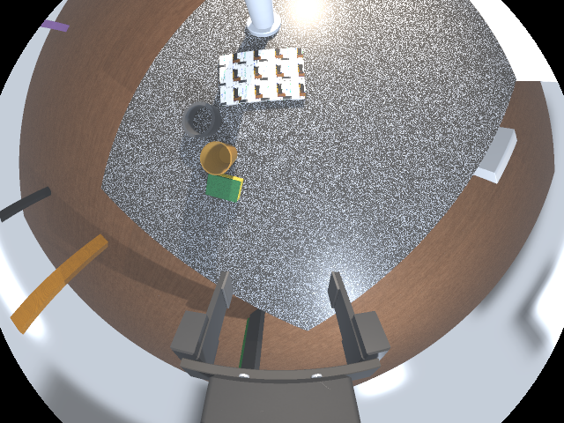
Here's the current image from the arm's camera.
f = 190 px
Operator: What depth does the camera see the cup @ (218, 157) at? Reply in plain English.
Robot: From where the picture was taken, the cup @ (218, 157) is about 0.462 metres away.
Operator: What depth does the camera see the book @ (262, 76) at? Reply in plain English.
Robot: From where the picture was taken, the book @ (262, 76) is about 0.380 metres away.
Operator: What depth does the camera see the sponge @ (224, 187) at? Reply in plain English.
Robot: From where the picture was taken, the sponge @ (224, 187) is about 0.468 metres away.
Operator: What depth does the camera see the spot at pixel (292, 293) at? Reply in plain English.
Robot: From where the picture was taken, the spot at pixel (292, 293) is about 0.655 metres away.
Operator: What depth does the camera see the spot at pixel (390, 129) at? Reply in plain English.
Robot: From where the picture was taken, the spot at pixel (390, 129) is about 0.433 metres away.
